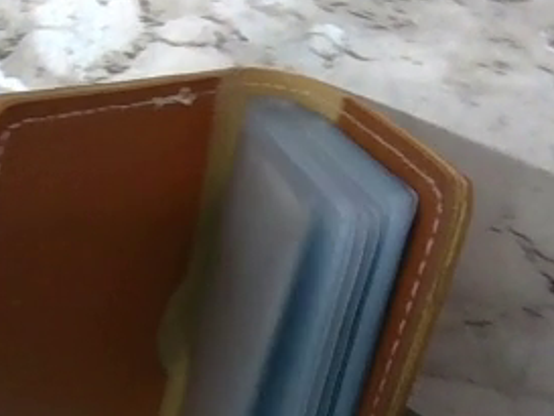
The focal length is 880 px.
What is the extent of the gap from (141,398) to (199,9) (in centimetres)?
8.4

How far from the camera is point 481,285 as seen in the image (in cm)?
16.6

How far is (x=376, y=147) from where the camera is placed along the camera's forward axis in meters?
0.137

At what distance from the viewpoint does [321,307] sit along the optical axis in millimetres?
123

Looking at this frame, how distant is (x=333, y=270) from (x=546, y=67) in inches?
2.32

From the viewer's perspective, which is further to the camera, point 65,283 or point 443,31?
point 443,31

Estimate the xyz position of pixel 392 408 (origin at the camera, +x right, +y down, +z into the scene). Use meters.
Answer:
(0.016, 0.029, 0.125)

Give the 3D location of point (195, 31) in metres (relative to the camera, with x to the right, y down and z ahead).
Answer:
(-0.018, -0.038, 0.195)

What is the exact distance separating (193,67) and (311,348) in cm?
9.0

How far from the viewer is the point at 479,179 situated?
0.537 ft

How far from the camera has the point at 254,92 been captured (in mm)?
162

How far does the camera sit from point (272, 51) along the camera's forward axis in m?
0.184

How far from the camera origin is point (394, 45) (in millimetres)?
169

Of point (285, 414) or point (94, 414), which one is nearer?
point (285, 414)

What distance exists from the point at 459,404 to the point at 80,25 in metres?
0.124

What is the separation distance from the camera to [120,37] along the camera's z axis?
207 mm

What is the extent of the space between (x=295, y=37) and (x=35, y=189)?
0.072m

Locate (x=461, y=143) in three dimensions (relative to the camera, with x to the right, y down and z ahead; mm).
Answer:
(33, -11, 165)

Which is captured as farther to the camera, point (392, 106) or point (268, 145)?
point (392, 106)

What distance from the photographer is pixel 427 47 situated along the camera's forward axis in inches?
6.55

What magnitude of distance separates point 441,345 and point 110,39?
0.103 m
